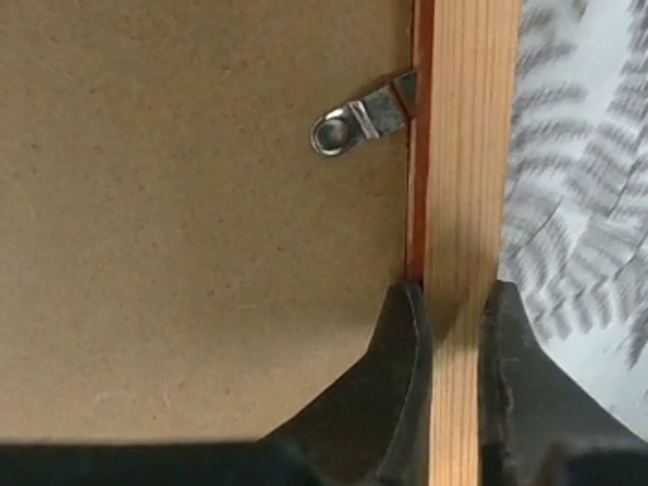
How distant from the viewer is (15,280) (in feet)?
0.455

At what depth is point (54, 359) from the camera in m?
0.146

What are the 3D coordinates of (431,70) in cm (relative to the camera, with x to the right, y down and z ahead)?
(1.7, -2.7, 12.1)

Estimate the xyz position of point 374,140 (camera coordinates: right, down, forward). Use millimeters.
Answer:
(9, -18, 138)

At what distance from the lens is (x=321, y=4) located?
12.7 cm

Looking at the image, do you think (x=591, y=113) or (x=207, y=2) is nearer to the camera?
(x=207, y=2)

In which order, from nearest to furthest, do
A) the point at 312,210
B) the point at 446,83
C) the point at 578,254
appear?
the point at 446,83, the point at 312,210, the point at 578,254

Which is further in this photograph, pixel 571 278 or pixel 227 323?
pixel 571 278

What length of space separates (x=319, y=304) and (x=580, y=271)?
0.060 metres

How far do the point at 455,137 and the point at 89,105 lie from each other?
5.6 centimetres

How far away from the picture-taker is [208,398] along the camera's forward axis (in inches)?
6.12

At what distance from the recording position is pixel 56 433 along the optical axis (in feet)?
0.501

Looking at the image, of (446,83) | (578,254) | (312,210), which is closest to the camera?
(446,83)

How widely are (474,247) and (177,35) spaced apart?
58 millimetres

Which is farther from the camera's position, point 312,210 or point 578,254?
point 578,254

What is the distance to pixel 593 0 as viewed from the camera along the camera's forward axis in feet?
0.465

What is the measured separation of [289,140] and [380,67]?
20 mm

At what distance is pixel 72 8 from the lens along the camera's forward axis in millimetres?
121

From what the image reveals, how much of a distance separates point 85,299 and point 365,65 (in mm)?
61

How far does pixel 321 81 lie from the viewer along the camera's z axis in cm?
13.2

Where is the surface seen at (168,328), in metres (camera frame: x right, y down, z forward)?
(-0.026, 0.015, 0.147)

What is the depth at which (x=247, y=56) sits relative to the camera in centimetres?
12.9

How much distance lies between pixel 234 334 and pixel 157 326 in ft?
0.044
